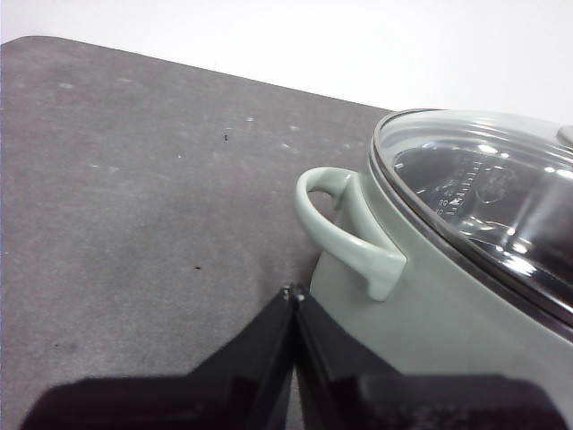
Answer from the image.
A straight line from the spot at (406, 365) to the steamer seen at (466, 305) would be 43 millimetres long.
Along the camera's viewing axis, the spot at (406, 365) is 167 millimetres out.
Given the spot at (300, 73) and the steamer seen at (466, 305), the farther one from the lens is the spot at (300, 73).
